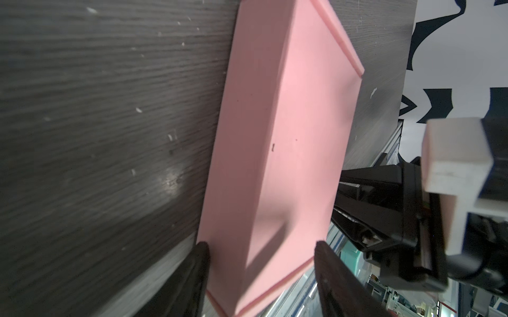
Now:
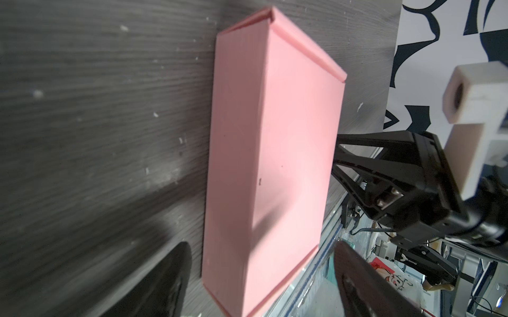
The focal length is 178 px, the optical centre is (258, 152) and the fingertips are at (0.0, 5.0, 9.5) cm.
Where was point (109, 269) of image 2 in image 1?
[99, 278]
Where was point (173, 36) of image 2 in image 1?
[154, 19]
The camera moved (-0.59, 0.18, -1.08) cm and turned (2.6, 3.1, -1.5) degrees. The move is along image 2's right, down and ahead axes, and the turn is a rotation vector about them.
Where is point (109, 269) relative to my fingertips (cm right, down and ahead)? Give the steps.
In image 1: (99, 278)
Lens distortion: small
With the camera's turn undone = (99, 278) rotated by (-2.6, -3.1, 1.5) degrees = (71, 293)
Disparity in x = 71 − 109 = -38 px
Pixels from centre = 71 − 258 = -187 px
Depth = (focal length × move right − pixels from centre × move ahead) / disparity = (178 × (-0.59) − (-187) × (-1.08)) / (-38) = (-105.02 − 201.96) / (-38) = -306.98 / (-38) = 8.1 cm
Right of the camera ≈ -6.8 cm
Down from the camera ≈ 5.0 cm
From the fingertips = (right, down, depth) − fingertips = (-6.8, 5.0, 8.1) − (0.0, 5.0, 9.5) = (-6.8, 0.0, -1.4) cm
Is that point where the fingertips would close? no
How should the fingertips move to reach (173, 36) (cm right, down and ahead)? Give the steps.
In image 1: (154, 19)
Lens distortion: small
With the camera's turn undone = (154, 19) rotated by (-2.6, -3.1, 1.5) degrees = (148, 24)
Disparity in x = 148 − 173 = -25 px
Pixels from centre = 148 − 258 = -110 px
Depth = (focal length × move right − pixels from centre × move ahead) / disparity = (178 × (-0.59) − (-110) × (-1.08)) / (-25) = (-105.02 − 118.8) / (-25) = -223.82 / (-25) = 9.0 cm
Right of the camera ≈ -4.3 cm
Down from the camera ≈ -5.5 cm
From the fingertips = (right, down, depth) − fingertips = (-4.3, -5.5, 9.0) − (0.0, 5.0, 9.5) = (-4.3, -10.5, -0.5) cm
Is that point where the fingertips would close? no
